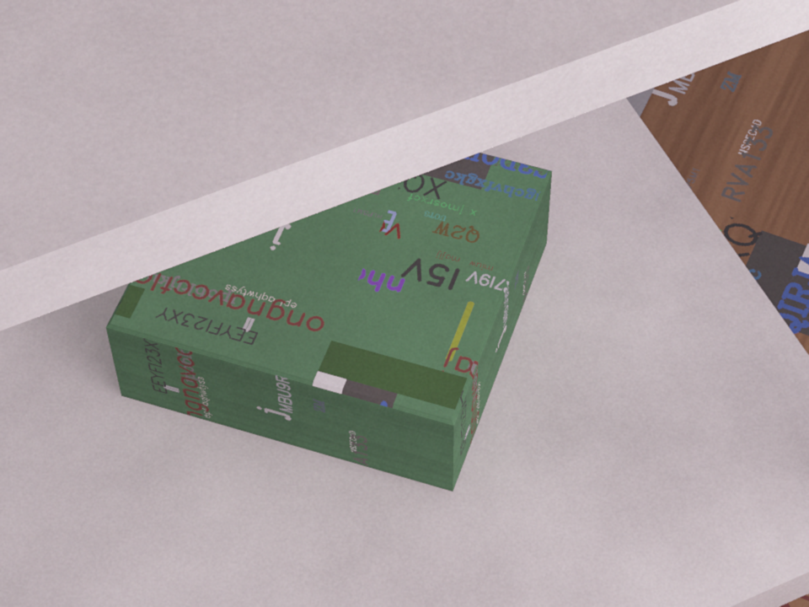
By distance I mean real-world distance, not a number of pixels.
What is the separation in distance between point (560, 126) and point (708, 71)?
30.4 cm

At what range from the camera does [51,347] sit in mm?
482

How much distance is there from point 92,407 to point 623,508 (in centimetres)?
12.4

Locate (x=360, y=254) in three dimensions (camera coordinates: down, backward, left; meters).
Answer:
(-0.011, -0.460, 0.010)

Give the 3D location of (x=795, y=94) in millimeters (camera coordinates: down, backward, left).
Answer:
(-82, -801, -153)

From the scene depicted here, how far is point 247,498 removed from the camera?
18.01 inches

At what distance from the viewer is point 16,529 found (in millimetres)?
454

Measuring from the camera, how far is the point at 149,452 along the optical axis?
18.30 inches

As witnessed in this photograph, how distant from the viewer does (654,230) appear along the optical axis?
1.641 ft

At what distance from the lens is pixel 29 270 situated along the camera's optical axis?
0.827 feet

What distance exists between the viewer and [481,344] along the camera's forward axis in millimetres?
446

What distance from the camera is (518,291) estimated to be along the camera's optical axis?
0.473m

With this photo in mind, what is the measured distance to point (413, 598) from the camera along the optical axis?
0.443 metres

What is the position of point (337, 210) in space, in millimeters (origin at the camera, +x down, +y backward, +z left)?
(-21, -468, 15)

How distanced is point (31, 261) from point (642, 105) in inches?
22.40

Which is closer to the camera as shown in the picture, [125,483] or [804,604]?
[125,483]

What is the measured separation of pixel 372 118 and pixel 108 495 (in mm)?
215

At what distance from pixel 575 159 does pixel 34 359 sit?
0.142 metres

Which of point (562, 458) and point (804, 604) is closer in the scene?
point (562, 458)

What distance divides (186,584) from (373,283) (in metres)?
0.078
